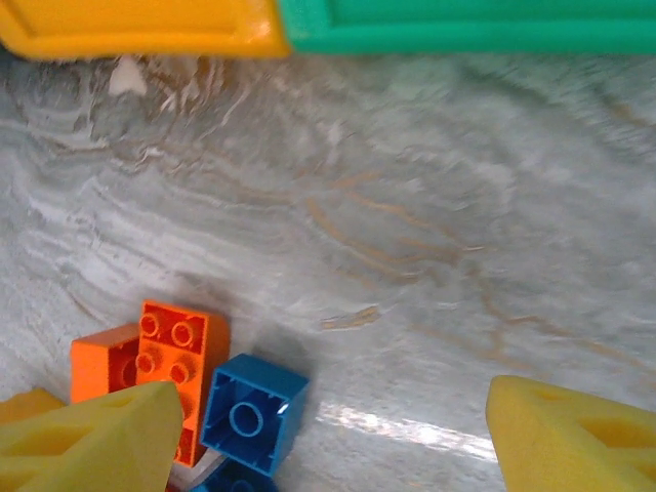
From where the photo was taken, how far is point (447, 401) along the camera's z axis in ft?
0.478

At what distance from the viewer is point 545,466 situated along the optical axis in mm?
70

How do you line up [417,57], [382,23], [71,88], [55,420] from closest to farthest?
[55,420] → [382,23] → [417,57] → [71,88]

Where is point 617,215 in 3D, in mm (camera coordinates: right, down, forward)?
(92, -10, 126)

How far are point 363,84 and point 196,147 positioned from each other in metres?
0.076

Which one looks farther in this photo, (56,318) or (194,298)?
(56,318)

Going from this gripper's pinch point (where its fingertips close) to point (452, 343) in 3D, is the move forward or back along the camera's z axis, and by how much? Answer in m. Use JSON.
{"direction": "forward", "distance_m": 0.051}

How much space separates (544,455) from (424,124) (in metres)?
0.109

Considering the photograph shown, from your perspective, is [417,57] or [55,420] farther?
[417,57]

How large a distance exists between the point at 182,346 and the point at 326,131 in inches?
4.02

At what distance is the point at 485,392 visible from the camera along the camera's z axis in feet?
0.463

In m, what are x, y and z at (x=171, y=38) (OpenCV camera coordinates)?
(-0.054, -0.071, 0.135)

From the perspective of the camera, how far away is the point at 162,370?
0.159m

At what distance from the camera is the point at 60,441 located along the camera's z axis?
72 mm

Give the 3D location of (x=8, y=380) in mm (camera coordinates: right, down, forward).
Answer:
(-175, 74, 217)

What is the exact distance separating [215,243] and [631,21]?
0.501 feet

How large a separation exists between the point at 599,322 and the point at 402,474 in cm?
9.0

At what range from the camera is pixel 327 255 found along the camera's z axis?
6.18 inches

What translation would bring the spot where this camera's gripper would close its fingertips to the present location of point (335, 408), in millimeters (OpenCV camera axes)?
(1, 29, 66)

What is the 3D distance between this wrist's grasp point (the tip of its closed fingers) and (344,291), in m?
0.065

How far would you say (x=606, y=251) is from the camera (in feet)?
0.419

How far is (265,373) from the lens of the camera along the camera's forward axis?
0.153 m

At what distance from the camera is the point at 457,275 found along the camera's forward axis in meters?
0.142

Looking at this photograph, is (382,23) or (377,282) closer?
(382,23)

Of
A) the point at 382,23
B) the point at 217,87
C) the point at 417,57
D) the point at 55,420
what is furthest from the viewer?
the point at 217,87

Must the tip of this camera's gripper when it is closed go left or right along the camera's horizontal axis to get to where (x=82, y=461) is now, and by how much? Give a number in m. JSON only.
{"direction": "left", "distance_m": 0.038}
